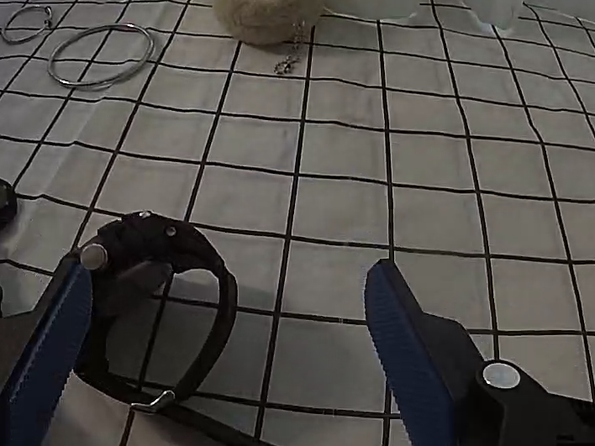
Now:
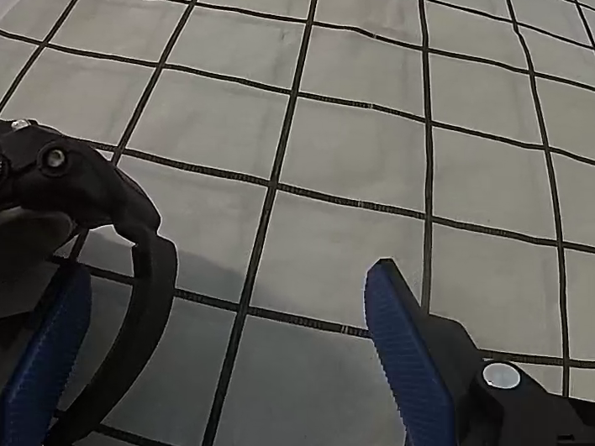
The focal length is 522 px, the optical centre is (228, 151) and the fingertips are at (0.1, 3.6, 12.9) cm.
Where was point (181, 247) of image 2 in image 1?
[238, 280]
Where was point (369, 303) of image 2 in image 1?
[368, 300]
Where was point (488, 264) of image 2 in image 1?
[435, 274]
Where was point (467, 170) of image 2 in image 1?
[420, 213]
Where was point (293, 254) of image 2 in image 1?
[304, 278]
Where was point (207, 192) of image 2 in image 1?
[245, 246]
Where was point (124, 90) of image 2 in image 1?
[182, 182]
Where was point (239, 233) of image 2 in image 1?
[269, 268]
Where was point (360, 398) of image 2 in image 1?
[356, 360]
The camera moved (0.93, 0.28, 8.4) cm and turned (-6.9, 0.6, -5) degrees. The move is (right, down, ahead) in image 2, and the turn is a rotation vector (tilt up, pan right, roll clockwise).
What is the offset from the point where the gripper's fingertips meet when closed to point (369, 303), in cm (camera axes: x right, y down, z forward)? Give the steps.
In image 1: (368, 300)
Lens distortion: small
Corrected for the turn = (368, 300) rotated by (6.9, -0.6, 5) degrees = (348, 245)
Shift in y = 245 - 303 = -58 px
Pixels from centre = 245 - 151 = 94 px
Depth = (focal length * move down - pixels from centre * move ahead) / shift = (522 * 0.28 - 94 * 8.4) / (-58) = (146.16 - 789.6) / (-58) = -643.44 / (-58) = 11.1 cm
Right of the camera ~ 3.2 cm
Down from the camera ~ 3.4 cm
Offset = (right, down, depth) - fingertips = (3.2, 3.4, 11.1) - (0.1, 3.6, 12.9) = (3.1, -0.2, -1.8) cm
Between the fingers? maybe
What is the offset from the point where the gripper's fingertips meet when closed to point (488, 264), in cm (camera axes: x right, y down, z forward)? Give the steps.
In image 1: (435, 274)
Lens distortion: too large to triangulate
Depth by eye ~ 13.5 cm
Right of the camera ~ 7.5 cm
Down from the camera ~ 3.3 cm
Offset = (right, down, depth) - fingertips = (7.5, 3.3, 13.5) - (0.1, 3.6, 12.9) = (7.4, -0.3, 0.6) cm
Between the fingers? no
